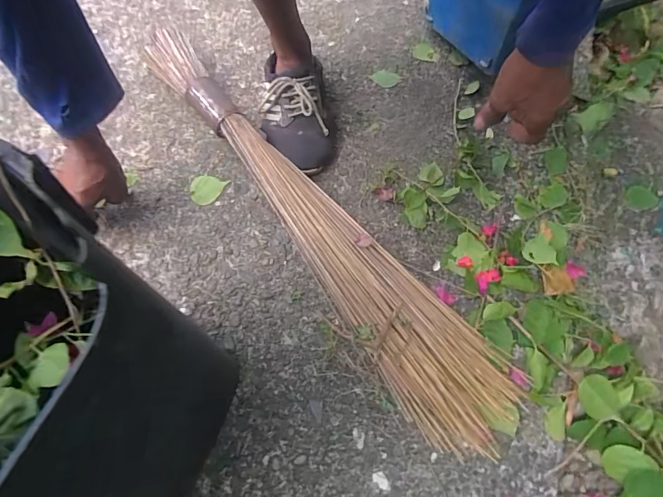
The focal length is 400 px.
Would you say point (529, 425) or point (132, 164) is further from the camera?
point (132, 164)

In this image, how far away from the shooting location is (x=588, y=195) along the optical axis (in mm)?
635

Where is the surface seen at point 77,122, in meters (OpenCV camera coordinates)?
(-0.271, -0.135, 0.428)

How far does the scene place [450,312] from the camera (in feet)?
1.77

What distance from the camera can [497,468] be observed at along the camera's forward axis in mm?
491

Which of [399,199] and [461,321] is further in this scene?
[399,199]

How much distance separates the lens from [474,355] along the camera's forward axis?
51.3cm

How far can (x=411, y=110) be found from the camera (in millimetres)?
700

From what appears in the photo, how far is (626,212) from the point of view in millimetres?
621

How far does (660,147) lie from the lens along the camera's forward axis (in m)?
0.67

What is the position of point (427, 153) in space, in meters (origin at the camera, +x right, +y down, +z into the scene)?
(0.158, -0.156, 0.667)

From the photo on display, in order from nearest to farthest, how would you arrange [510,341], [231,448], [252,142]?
1. [231,448]
2. [510,341]
3. [252,142]

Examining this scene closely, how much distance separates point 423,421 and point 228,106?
529 millimetres

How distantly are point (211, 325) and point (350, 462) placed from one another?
24.6 cm

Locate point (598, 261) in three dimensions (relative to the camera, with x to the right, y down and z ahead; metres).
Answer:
(0.395, 0.019, 0.602)

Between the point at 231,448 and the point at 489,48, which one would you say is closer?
the point at 231,448

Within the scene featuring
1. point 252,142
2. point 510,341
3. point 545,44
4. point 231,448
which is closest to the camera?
point 545,44

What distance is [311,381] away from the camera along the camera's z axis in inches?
20.44

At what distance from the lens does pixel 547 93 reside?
0.40 m

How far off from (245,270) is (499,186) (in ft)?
1.36

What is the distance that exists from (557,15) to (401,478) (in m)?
0.50

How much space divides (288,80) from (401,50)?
0.26m

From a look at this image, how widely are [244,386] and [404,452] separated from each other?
0.696 feet
